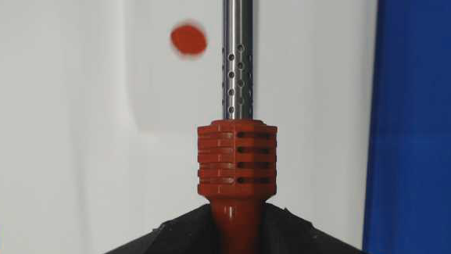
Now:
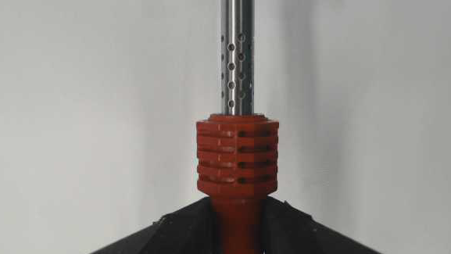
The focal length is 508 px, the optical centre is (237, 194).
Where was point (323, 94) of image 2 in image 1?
hidden
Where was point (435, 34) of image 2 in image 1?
[336, 147]
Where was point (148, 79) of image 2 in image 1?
[147, 177]
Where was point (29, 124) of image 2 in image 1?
[66, 207]
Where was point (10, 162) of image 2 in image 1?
[51, 233]
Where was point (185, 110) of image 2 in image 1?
[171, 197]
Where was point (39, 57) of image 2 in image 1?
[77, 163]
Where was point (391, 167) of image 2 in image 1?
hidden
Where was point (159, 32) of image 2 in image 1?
[154, 147]
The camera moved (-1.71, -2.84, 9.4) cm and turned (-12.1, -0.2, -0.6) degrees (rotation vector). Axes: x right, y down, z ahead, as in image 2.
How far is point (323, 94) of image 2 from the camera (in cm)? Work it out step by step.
Match in image 1: hidden, so can't triangulate
Depth by eye ≈ 20.7 cm
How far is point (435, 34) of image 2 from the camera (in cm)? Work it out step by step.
Match in image 1: (336, 147)
Lens distortion: small
Corrected for the turn = (336, 147) rotated by (12.1, 0.2, 0.6) degrees = (343, 36)
Parallax in x = 343 − 435 = -92 px
Pixels from centre = 343 − 237 = 106 px
Depth = (focal length × move right − pixels from centre × move ahead) ÷ parallax = (508 × (-1.71) − 106 × 9.4) ÷ (-92) = (-868.68 − 996.4) ÷ (-92) = -1865.08 ÷ (-92) = 20.3 cm
